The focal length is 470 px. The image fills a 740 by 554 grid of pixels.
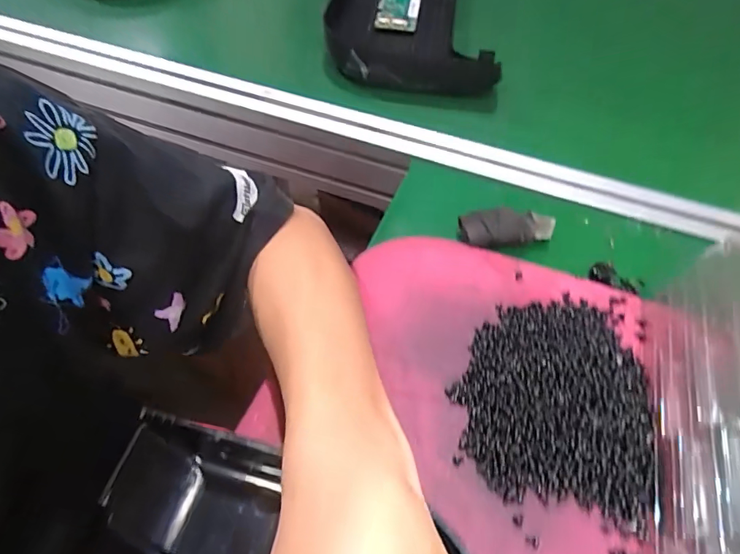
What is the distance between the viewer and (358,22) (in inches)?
21.92

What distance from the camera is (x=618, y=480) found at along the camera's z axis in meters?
0.25

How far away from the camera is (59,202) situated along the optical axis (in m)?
0.23

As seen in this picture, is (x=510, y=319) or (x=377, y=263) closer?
(x=510, y=319)

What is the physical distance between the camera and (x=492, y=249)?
13.73 inches

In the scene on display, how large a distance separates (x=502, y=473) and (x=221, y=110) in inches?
16.72

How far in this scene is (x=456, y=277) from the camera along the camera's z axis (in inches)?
13.11

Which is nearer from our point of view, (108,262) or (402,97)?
(108,262)

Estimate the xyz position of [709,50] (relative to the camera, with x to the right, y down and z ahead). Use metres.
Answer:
(0.637, -0.426, 0.875)

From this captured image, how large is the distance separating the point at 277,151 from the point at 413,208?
18.3 centimetres

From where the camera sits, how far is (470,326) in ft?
1.01

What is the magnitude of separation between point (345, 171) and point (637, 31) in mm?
790

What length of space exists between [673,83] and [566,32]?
248mm

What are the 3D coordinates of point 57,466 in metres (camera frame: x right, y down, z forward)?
(-0.212, 0.129, 0.316)

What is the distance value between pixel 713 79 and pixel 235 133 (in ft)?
3.12

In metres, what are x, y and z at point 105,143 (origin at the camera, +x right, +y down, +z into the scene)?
(-0.135, -0.068, 0.238)

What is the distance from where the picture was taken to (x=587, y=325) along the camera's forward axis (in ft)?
0.98

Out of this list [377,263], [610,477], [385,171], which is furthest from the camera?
[385,171]

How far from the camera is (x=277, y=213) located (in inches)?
12.17

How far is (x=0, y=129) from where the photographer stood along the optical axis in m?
0.20

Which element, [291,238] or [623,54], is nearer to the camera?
[291,238]

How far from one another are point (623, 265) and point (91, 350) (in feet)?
1.28

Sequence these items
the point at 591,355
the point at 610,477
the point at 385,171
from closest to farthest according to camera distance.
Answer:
1. the point at 610,477
2. the point at 591,355
3. the point at 385,171
